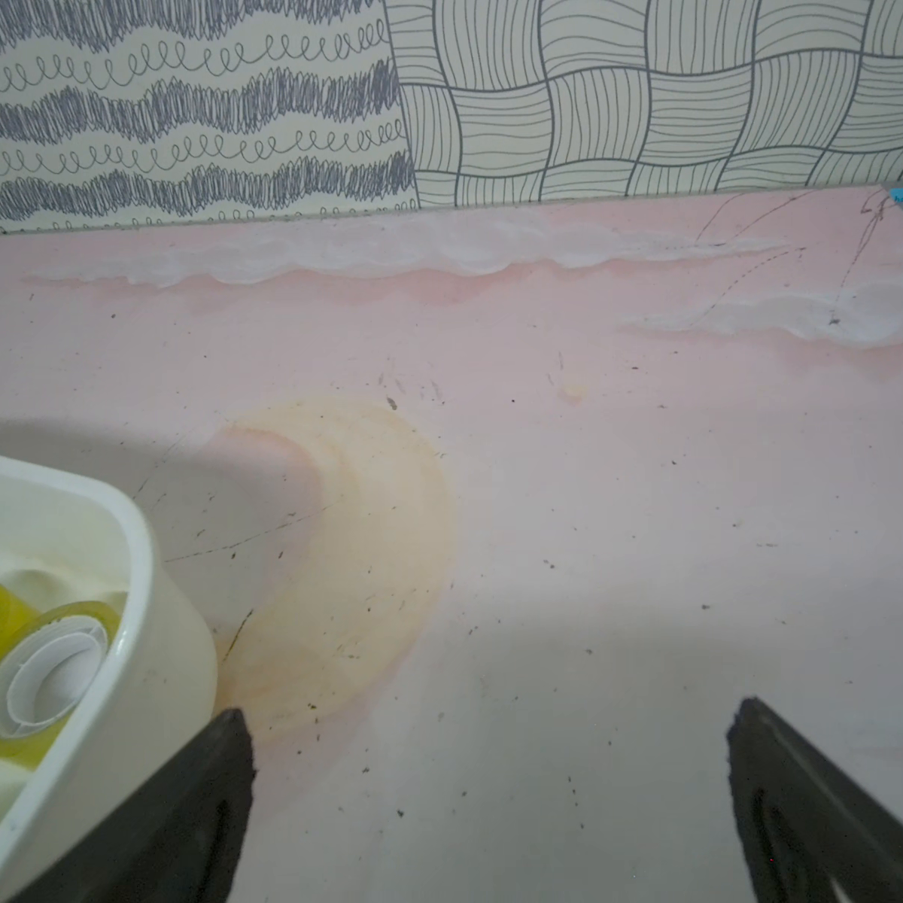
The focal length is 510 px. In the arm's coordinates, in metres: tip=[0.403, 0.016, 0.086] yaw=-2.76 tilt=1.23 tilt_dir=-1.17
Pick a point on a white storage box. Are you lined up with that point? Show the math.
White storage box: at (22, 524)
Spot straight below the gripper: (503, 814)
Error right in the image: about -0.176 m
Error up in the image: about 0.079 m
Image right, in the arm's axes = (cos(yaw), sin(yaw)) = (cos(-2.76), sin(-2.76)) = (-0.928, -0.372)
Image up, in the arm's axes = (-sin(yaw), cos(yaw)) = (0.372, -0.928)
Move = error right * image right + error up * image up = -0.176 * (-0.928, -0.372) + 0.079 * (0.372, -0.928) = (0.193, -0.008) m
Target = tip + move = (0.403, 0.016) + (0.193, -0.008) = (0.596, 0.008) m
Distance to move = sqrt(0.193^2 + (-0.008)^2) = 0.193 m
Lined up (within 0.02 m)? 0.193 >= 0.02, so no
